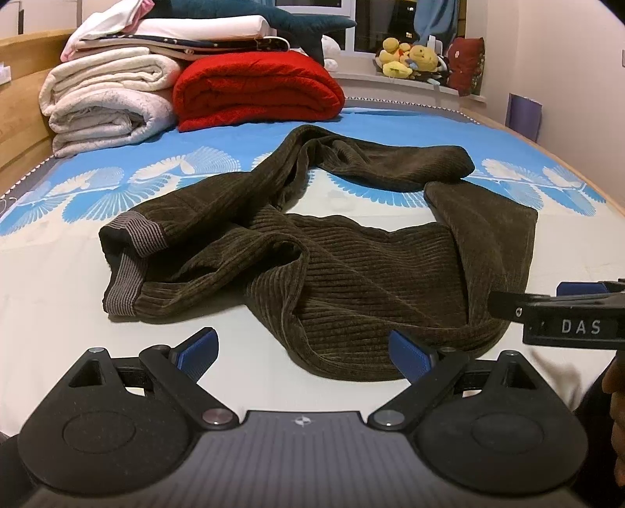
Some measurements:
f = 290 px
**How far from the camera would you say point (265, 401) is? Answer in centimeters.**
21.5cm

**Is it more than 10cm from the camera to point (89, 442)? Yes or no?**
No

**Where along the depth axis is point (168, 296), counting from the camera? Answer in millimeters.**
281mm

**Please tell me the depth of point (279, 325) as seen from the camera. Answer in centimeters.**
25.5cm

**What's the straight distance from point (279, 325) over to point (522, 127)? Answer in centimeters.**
162.3cm

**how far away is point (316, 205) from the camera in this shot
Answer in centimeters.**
46.0cm

